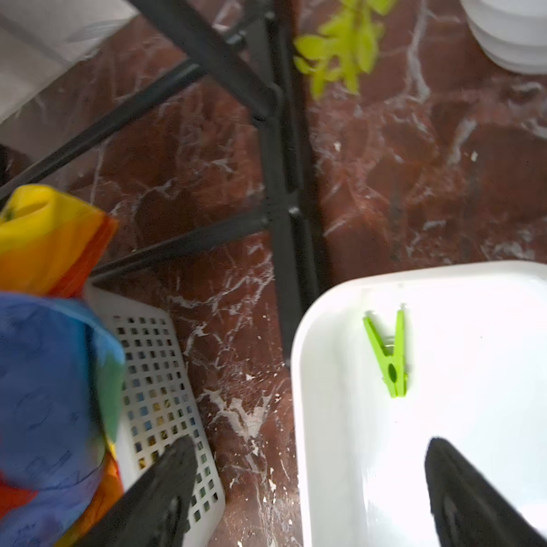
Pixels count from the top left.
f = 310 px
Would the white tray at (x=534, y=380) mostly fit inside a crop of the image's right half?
yes

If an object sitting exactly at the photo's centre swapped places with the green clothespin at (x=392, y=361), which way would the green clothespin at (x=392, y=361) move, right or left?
left

